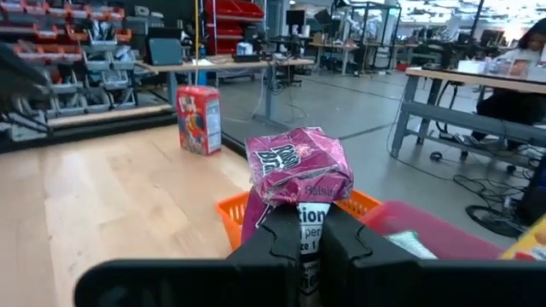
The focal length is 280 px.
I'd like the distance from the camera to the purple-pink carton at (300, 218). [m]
Maybe 0.082 m.

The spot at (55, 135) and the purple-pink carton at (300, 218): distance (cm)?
Close to 63.1 cm.

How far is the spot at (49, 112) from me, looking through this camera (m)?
The spot at (49, 112) sits about 1.738 m away.

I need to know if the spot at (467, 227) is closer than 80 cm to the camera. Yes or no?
No

